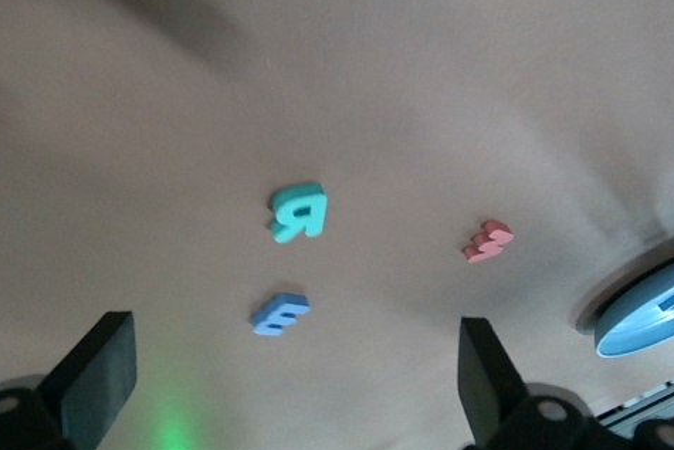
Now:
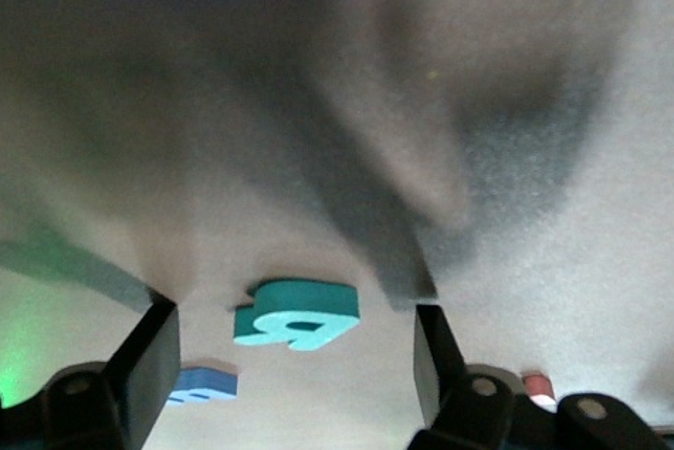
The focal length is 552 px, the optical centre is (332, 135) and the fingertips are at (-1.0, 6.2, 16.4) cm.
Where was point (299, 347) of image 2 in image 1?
[311, 233]
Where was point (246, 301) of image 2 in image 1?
[271, 216]
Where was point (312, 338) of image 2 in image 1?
[313, 221]
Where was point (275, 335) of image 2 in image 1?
[294, 226]
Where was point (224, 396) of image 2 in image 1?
[303, 309]
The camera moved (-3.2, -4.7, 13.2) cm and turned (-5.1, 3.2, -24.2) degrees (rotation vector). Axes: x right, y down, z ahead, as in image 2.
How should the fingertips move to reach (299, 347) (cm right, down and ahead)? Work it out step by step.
Match in image 1: (311, 233)
Lens distortion: small
Corrected for the turn = (311, 233) rotated by (5.1, -3.2, 24.2) degrees = (253, 161)
Shift in y = 161 − 347 = -186 px
Pixels from centre = 161 − 135 = 26 px
Depth = (focal length × move down − pixels from centre × move ahead) ÷ shift = (552 × (-4.7) − 26 × 13.2) ÷ (-186) = (-2594.4 − 343.2) ÷ (-186) = -2937.6 ÷ (-186) = 15.8 cm
Right of the camera = (x − centre x) × depth ÷ focal length = (299 − 332) × 15.8 ÷ 552 = -0.9 cm
Down from the camera = (y − centre y) × depth ÷ focal length = (347 − 135) × 15.8 ÷ 552 = 6.1 cm
Offset = (right, down, depth) − fingertips = (-0.9, 6.1, 15.8) − (-1.0, 6.2, 16.4) = (0.1, -0.1, -0.6) cm
Between the fingers? yes
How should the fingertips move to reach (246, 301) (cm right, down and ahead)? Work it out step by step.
Match in image 1: (271, 216)
Lens distortion: small
Corrected for the turn = (271, 216) rotated by (5.1, -3.2, 24.2) degrees = (223, 130)
Shift in y = 130 − 301 = -171 px
Pixels from centre = 130 − 135 = -5 px
Depth = (focal length × move down − pixels from centre × move ahead) ÷ shift = (552 × (-4.7) − (-5) × 13.2) ÷ (-171) = (-2594.4 − (-66)) ÷ (-171) = -2528.4 ÷ (-171) = 14.8 cm
Right of the camera = (x − centre x) × depth ÷ focal length = (246 − 332) × 14.8 ÷ 552 = -2.3 cm
Down from the camera = (y − centre y) × depth ÷ focal length = (301 − 135) × 14.8 ÷ 552 = 4.5 cm
Offset = (right, down, depth) − fingertips = (-2.3, 4.5, 14.8) − (-1.0, 6.2, 16.4) = (-1.3, -1.7, -1.6) cm
Between the fingers? no
